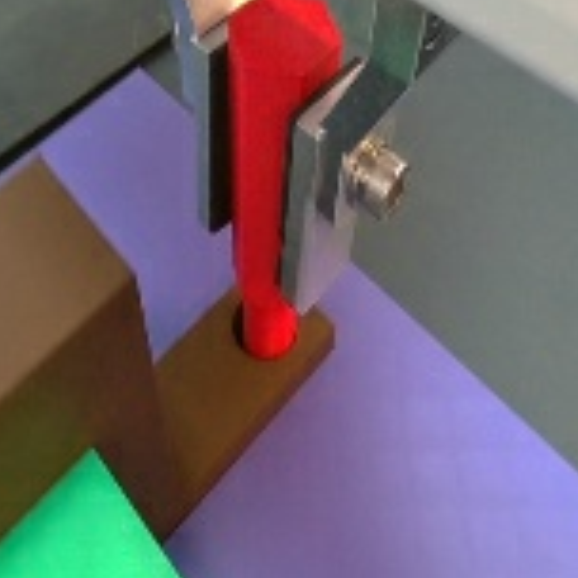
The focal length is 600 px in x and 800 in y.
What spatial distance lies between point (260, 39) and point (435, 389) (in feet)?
0.311

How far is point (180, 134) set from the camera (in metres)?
0.234

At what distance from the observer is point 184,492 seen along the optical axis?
0.151 m

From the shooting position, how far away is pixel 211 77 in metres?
0.134

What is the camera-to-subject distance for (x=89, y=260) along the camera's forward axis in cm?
9.6

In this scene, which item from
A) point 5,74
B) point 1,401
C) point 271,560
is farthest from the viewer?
point 5,74

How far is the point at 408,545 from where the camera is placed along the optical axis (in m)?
0.156

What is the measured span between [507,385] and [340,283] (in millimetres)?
89

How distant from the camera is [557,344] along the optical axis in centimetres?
25.5

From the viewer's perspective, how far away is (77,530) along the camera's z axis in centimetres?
9.8

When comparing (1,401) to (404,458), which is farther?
(404,458)

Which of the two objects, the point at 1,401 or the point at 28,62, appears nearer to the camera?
the point at 1,401

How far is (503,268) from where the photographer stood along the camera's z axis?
275mm

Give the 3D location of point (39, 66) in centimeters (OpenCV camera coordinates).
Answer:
(-13.1, -8.8, 31.0)

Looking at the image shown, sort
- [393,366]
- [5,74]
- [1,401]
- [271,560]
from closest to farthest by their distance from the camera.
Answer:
[1,401] < [271,560] < [393,366] < [5,74]

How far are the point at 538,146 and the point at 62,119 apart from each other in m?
0.247

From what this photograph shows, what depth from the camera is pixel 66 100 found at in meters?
0.318

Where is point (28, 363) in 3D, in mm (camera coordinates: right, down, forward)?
(-40, 8, 87)

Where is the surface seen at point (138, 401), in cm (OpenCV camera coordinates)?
(-2.9, 1.6, 11.3)

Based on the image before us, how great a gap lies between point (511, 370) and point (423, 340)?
3.07 inches

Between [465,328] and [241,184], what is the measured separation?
0.148m

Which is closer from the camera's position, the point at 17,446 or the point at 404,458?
the point at 17,446
